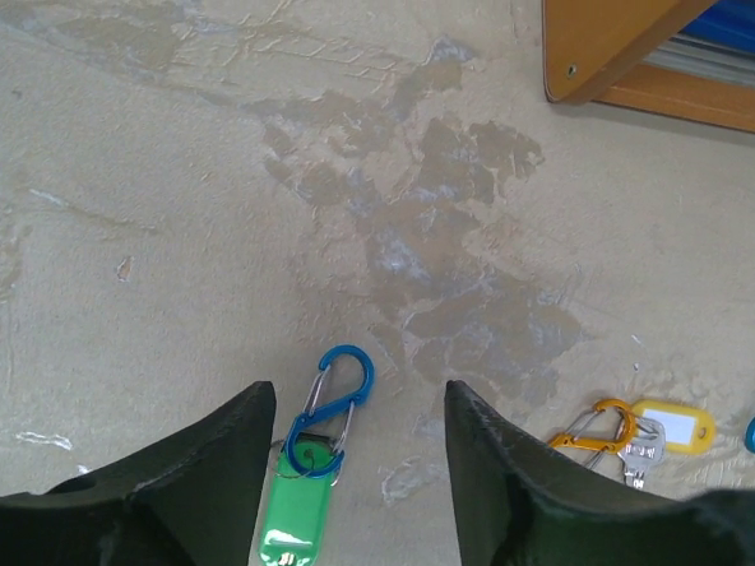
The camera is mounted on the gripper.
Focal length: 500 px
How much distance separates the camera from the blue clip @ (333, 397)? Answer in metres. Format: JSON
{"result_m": 0.194}
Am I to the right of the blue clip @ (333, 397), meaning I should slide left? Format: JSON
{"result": true}
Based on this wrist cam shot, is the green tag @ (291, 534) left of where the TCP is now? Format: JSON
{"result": true}
